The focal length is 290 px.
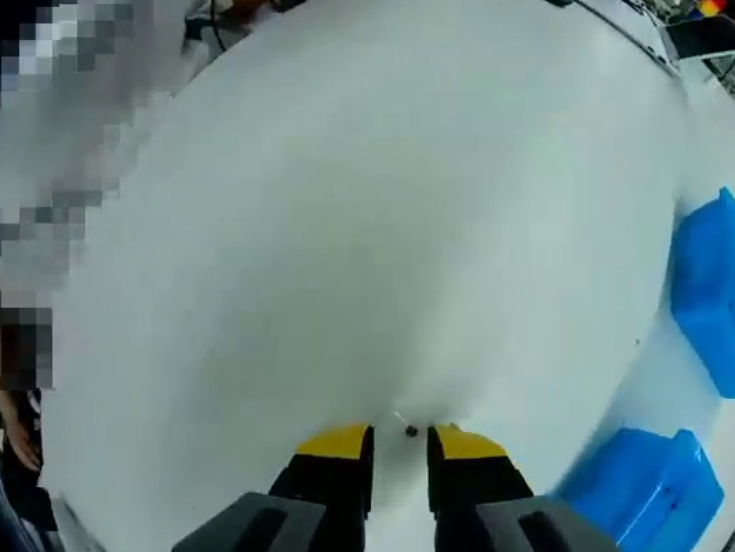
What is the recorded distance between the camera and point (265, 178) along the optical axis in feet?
0.518

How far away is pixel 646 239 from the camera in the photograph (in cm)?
13.4

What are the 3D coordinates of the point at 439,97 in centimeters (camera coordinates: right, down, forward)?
(4.4, -12.0, 16.4)

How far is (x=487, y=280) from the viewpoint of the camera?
0.450 ft

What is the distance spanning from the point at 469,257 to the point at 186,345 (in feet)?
0.537

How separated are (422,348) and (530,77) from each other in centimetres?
22.3

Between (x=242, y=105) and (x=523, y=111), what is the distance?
0.201 metres

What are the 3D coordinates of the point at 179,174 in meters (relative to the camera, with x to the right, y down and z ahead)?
(-0.134, -0.072, 0.166)

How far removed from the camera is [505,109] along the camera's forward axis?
16.0 centimetres

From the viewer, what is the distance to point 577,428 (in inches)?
4.54

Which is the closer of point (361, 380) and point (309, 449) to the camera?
point (309, 449)

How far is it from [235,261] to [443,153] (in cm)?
13.1

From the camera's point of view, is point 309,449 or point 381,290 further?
point 381,290

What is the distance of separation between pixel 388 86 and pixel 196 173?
14.1cm

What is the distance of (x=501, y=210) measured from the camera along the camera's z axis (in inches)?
5.68

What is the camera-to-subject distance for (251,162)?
0.162 metres

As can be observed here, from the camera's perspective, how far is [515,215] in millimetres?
143

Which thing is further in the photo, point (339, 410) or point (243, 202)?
point (243, 202)

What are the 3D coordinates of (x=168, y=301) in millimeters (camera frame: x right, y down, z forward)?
(-122, 14, 148)

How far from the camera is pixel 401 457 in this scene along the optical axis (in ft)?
0.401

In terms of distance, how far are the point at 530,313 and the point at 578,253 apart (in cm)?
5.1
